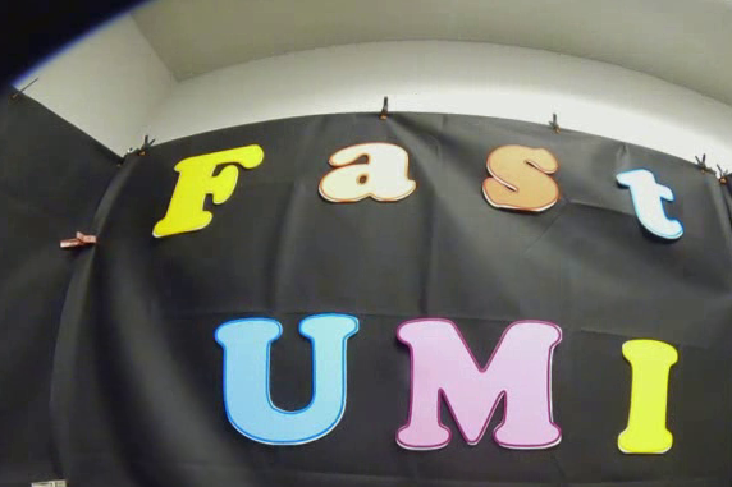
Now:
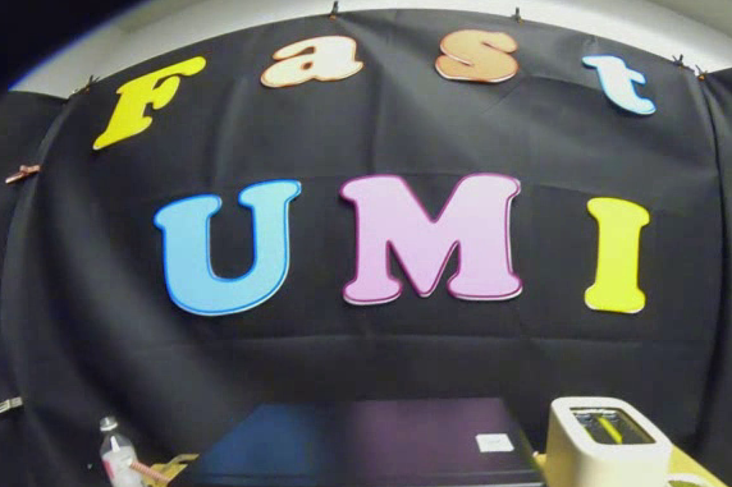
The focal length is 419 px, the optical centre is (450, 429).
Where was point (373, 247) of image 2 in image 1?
[425, 394]
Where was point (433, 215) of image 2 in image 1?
[481, 364]
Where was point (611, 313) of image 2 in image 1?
[641, 455]
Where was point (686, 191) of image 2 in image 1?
[711, 320]
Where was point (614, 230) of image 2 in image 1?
[646, 373]
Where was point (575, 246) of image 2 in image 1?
[609, 391]
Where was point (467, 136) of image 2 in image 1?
[513, 275]
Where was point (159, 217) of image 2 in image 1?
[220, 333]
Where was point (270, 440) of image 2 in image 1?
out of view
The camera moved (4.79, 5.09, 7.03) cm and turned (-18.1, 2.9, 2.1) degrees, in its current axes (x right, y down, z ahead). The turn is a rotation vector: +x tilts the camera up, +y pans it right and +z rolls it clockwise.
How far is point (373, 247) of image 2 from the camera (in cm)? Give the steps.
In image 1: (425, 394)
Lens distortion: too large to triangulate
Estimated depth ≈ 73.6 cm
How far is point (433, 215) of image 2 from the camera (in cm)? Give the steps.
In image 1: (481, 364)
Lens distortion: too large to triangulate
Estimated depth ≈ 72.6 cm
